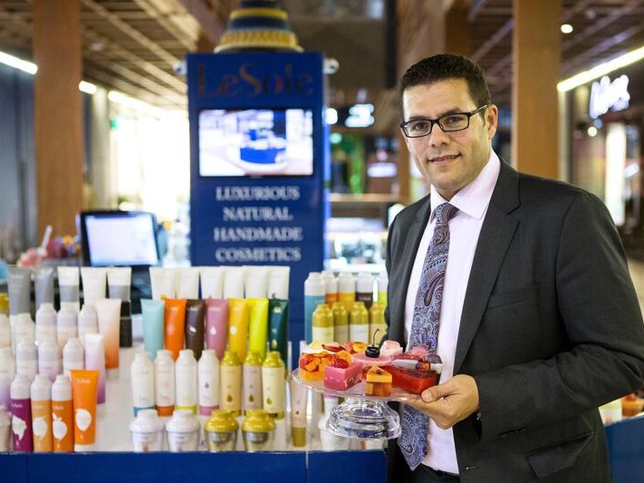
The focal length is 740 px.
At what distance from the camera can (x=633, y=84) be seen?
14751 mm

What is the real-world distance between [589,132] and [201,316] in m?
17.0

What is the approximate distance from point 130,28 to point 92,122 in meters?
7.02

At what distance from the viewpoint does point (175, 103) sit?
984 inches

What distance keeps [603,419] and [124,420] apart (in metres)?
1.74

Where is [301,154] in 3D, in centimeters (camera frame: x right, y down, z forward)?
(-13, -56, 477)

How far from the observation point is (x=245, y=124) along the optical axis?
476 cm

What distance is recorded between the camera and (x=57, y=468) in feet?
7.30

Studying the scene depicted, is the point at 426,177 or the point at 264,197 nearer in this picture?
the point at 426,177

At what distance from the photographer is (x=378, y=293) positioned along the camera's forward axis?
106 inches

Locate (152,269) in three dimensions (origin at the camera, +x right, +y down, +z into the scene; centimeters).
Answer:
(-59, 10, 260)

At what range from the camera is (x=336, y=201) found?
1535 centimetres

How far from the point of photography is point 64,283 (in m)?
2.72

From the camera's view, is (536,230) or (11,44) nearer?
(536,230)

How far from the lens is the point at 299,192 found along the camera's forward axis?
4.83m

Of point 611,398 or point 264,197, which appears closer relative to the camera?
point 611,398

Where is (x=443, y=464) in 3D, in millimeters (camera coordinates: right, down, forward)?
(269, 493, 1633)

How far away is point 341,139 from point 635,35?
26561 mm

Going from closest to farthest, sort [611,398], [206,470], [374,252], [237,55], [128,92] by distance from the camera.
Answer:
1. [611,398]
2. [206,470]
3. [237,55]
4. [374,252]
5. [128,92]

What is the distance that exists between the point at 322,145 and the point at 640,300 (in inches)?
284

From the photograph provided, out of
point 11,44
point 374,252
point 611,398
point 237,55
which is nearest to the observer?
point 611,398

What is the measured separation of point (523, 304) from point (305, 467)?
983 mm

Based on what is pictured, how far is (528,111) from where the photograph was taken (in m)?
7.88
